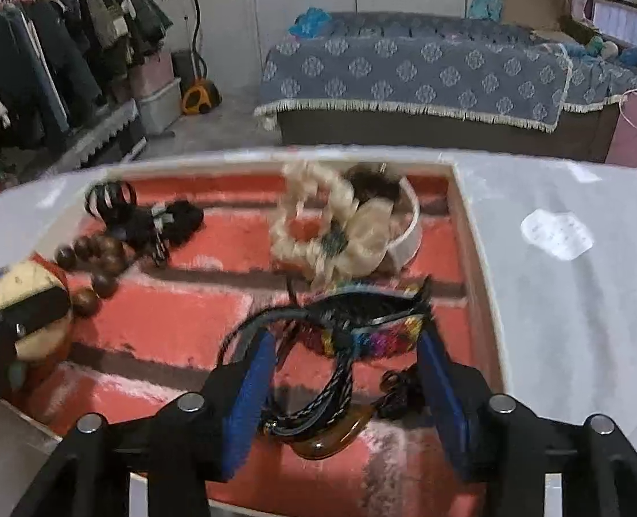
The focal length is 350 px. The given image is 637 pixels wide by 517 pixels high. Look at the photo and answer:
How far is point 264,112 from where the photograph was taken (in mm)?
1302

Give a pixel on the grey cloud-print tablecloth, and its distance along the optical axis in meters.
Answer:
[630, 296], 0.166 meters

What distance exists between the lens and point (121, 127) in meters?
2.003

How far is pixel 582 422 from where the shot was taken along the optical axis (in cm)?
12.3

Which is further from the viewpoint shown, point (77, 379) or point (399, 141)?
point (399, 141)

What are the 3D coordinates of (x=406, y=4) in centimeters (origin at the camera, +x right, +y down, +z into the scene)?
(74.8, -227.6, 251.5)

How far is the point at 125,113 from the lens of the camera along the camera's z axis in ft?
6.637

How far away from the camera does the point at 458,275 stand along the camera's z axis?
8.14 inches

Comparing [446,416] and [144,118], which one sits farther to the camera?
[144,118]

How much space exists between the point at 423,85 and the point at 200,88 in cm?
218.2

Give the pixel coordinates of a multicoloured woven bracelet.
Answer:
(354,337)

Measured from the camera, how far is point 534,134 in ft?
4.305

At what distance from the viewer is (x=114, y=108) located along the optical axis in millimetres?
1940

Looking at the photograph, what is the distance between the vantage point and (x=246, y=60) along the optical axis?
9.735ft

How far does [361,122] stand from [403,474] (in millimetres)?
1400

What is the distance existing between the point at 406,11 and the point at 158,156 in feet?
8.044

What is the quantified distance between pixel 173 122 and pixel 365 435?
122.26 inches

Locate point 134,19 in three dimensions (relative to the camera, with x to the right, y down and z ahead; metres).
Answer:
(-1.229, -1.528, 1.680)

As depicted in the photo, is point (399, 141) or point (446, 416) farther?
point (399, 141)
